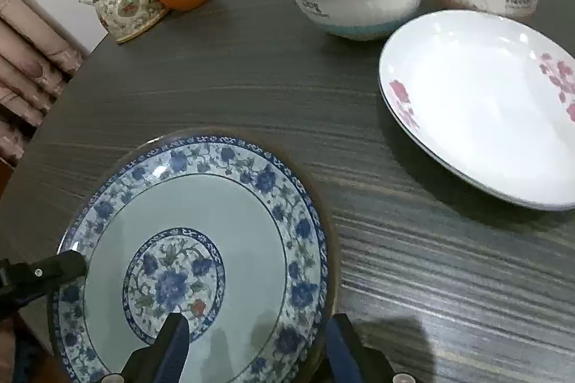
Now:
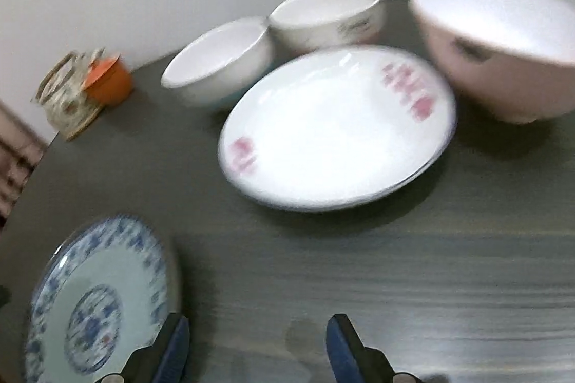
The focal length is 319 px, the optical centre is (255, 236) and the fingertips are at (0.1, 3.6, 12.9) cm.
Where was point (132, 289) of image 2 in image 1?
[251, 244]
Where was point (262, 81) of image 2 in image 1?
[416, 23]
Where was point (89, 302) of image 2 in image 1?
[167, 245]
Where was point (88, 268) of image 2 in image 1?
[165, 196]
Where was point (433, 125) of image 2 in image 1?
out of view
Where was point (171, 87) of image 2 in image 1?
out of view
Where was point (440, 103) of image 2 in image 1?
out of view
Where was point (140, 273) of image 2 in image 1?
[267, 225]
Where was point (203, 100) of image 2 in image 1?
[333, 23]
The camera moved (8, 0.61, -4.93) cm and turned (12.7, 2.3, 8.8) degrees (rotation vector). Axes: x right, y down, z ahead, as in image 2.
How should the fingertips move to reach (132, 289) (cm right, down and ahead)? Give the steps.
Same point in image 1: (251, 244)
Lens distortion: small
Corrected for the turn = (251, 244) rotated by (-12.7, -2.3, -8.8) degrees = (245, 318)
Parallax in x = 245 - 132 = 113 px
Pixels from centre = 245 - 255 = -10 px
Depth = (focal length × move right - pixels from centre × move ahead) / parallax = (319 × 8 - (-10) × (-4.93)) / 113 = (2552 - 49.3) / 113 = 2502.7 / 113 = 22.1 cm
Right of the camera ≈ -9.1 cm
Down from the camera ≈ 3.9 cm
From the fingertips = (right, down, depth) - fingertips = (-9.1, 3.9, 22.1) - (0.1, 3.6, 12.9) = (-9.2, 0.3, 9.2) cm
Is that point where the fingertips would close? no
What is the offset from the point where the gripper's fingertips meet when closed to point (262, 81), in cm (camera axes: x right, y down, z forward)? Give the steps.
Same point in image 1: (416, 23)
Lens distortion: too large to triangulate
Depth ≈ 25.1 cm
Right of the camera ≈ 0.6 cm
Down from the camera ≈ -13.3 cm
From the fingertips = (right, down, depth) - fingertips = (0.6, -13.3, 25.1) - (0.1, 3.6, 12.9) = (0.5, -16.9, 12.2) cm
Is that point where the fingertips would close? no
